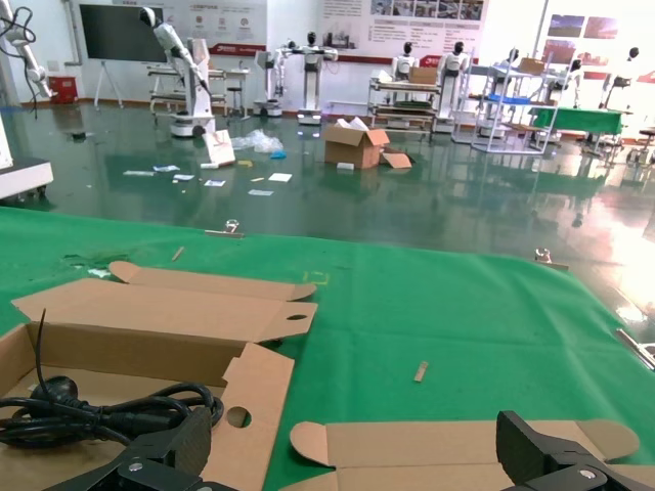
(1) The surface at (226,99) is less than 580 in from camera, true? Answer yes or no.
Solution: Yes
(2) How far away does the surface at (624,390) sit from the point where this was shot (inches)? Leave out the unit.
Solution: 17.3
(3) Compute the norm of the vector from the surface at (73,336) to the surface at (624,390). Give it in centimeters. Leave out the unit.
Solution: 59.1
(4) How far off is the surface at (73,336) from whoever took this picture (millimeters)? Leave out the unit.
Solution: 400
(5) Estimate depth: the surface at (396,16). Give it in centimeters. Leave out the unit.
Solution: 529.5
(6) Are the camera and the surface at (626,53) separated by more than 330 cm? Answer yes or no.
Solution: Yes
